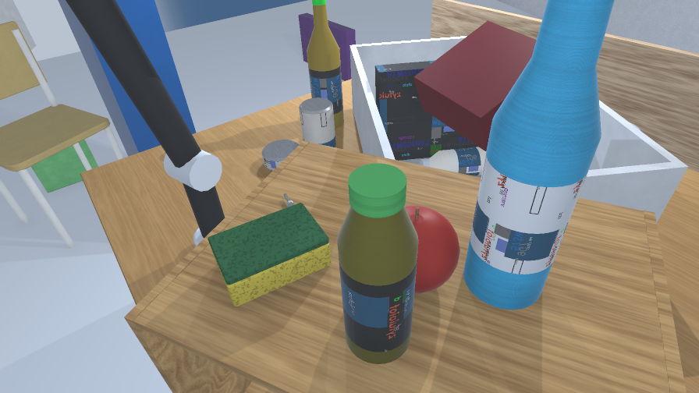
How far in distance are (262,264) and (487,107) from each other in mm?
484

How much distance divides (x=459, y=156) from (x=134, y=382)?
4.224 feet

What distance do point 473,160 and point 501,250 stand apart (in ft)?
1.82

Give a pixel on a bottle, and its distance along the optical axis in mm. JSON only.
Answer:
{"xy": [325, 62], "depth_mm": 922}

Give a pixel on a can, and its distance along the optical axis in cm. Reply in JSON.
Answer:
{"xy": [277, 152], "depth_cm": 88.7}

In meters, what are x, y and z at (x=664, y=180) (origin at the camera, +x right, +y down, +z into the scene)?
(0.435, -0.022, 0.567)

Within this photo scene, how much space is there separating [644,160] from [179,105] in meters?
1.46

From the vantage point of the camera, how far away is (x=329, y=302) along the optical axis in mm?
320

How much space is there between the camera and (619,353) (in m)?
0.28

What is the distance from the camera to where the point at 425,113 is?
838 mm

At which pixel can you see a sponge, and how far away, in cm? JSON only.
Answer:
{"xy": [270, 253], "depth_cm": 31.9}

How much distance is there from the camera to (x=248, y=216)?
405mm

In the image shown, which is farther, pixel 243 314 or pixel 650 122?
pixel 650 122

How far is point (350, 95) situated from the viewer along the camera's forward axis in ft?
3.86

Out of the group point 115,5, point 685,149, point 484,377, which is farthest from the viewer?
point 685,149

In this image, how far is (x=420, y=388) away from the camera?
26.4 cm

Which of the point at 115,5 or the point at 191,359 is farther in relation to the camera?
the point at 115,5

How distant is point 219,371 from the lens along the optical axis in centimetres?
44.2

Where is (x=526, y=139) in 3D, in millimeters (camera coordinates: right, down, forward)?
(97, -32, 226)

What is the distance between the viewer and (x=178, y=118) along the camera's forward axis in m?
0.54
